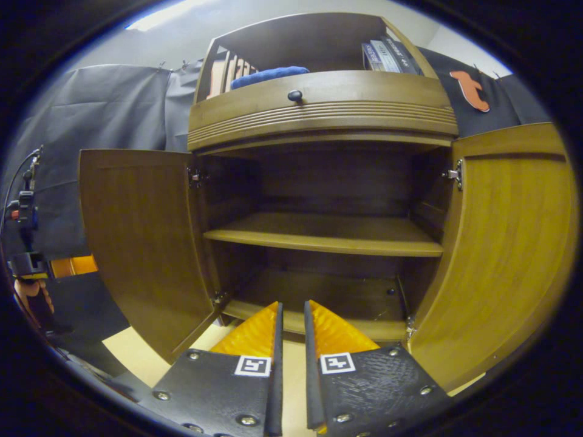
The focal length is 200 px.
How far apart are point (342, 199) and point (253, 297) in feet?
1.493

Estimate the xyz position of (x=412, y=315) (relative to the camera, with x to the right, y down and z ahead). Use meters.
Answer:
(0.301, 0.269, 0.361)

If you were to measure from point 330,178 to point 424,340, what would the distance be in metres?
0.568

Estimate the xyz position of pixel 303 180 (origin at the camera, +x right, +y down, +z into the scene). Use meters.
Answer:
(0.038, -0.139, 0.618)

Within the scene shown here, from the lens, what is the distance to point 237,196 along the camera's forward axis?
1.820 feet

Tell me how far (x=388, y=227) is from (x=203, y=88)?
648mm

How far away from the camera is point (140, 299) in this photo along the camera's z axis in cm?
24.9

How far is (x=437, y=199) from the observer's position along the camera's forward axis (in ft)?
1.045

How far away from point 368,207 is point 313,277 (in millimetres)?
358

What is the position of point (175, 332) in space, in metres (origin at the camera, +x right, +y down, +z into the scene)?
(-0.261, 0.290, 0.314)

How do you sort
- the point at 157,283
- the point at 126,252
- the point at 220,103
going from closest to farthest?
1. the point at 126,252
2. the point at 157,283
3. the point at 220,103

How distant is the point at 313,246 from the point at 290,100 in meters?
0.300

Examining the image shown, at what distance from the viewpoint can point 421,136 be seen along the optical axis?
23.4 cm

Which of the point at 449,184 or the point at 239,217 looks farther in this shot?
the point at 239,217

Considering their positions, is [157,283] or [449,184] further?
[157,283]

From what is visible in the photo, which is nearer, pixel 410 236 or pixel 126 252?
pixel 126 252

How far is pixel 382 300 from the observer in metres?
0.533

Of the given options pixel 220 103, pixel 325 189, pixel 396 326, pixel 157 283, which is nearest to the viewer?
pixel 157 283

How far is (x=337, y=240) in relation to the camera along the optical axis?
37.4cm

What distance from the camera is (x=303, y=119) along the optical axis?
0.942 ft

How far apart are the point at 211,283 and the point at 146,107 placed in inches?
35.07

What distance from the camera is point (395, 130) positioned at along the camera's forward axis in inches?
9.69

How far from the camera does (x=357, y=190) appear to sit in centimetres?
57.5
